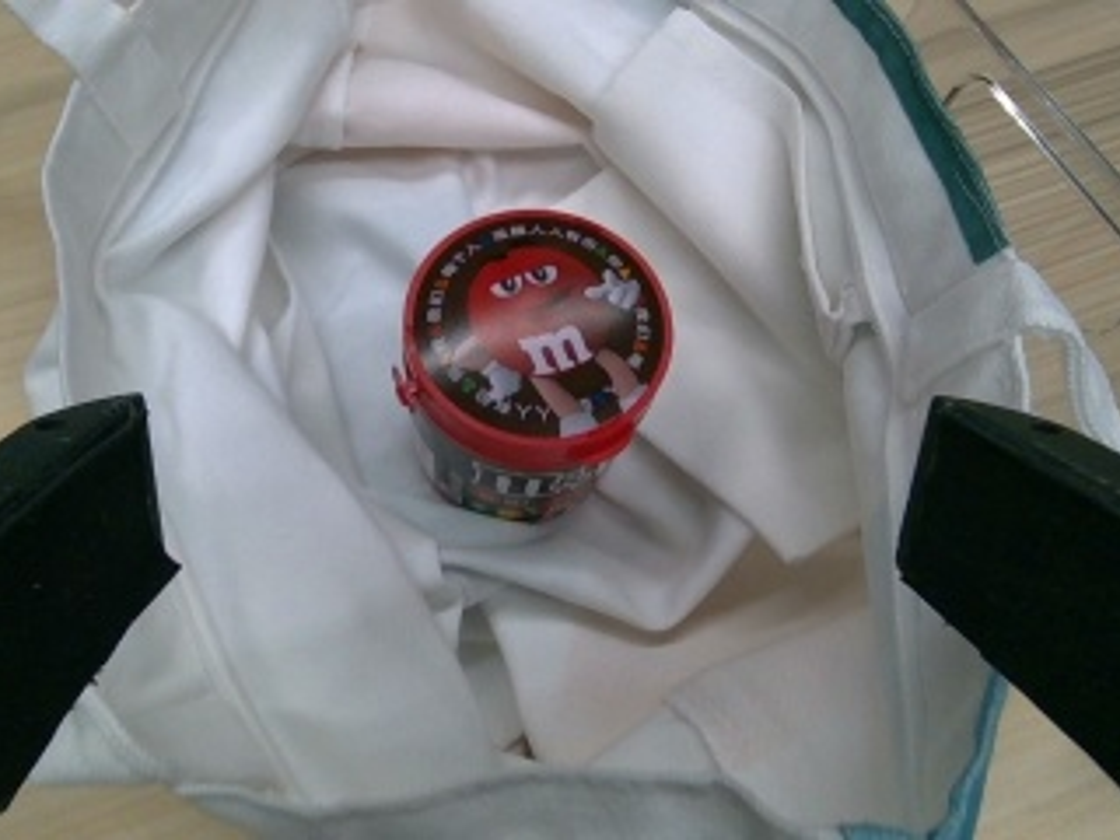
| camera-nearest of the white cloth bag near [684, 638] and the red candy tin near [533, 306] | The red candy tin. |
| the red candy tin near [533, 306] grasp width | 6.0 cm. |
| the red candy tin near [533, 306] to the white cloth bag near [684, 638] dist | 10.6 cm. |
